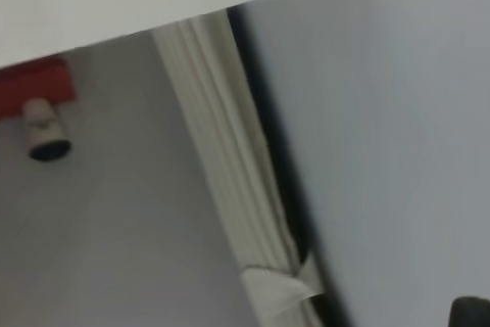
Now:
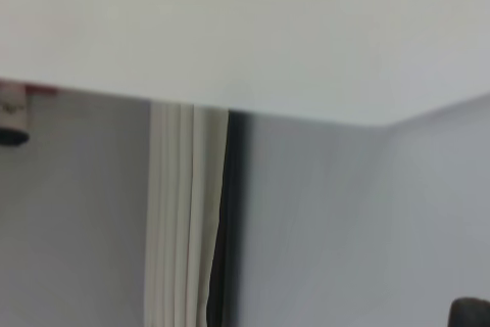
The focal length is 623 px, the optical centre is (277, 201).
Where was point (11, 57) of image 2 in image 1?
[3, 35]
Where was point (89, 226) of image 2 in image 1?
[155, 200]
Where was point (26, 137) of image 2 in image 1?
[68, 144]
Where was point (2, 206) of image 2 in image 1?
[75, 213]
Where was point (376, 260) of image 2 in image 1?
[405, 97]
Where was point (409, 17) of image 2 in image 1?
out of view
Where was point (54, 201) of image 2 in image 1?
[116, 191]
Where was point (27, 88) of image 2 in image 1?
[49, 102]
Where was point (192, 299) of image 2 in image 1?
[268, 223]
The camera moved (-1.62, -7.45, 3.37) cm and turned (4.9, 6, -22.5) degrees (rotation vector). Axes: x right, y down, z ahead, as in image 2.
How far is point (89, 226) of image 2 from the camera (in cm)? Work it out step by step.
In image 1: (155, 200)
Lens distortion: small
Corrected for the turn = (155, 200) rotated by (-4.9, -6, 22.5) degrees = (87, 192)
Disparity in y = 192 - 226 = -34 px
Pixels from centre = 192 - 201 = -9 px
Depth = (focal length * move down - pixels from centre * move ahead) / disparity = (623 * (-7.45) - (-9) * 3.37) / (-34) = (-4641.35 - (-30.33)) / (-34) = -4611.02 / (-34) = 135.6 cm
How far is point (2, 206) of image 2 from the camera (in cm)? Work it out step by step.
In image 1: (75, 213)
Lens distortion: small
Corrected for the turn = (75, 213) rotated by (-4.9, -6, 22.5) degrees = (3, 172)
Disparity in y = 172 - 206 = -34 px
Pixels from centre = 172 - 201 = -29 px
Depth = (focal length * move down - pixels from centre * move ahead) / disparity = (623 * (-7.45) - (-29) * 3.37) / (-34) = (-4641.35 - (-97.73)) / (-34) = -4543.62 / (-34) = 133.6 cm
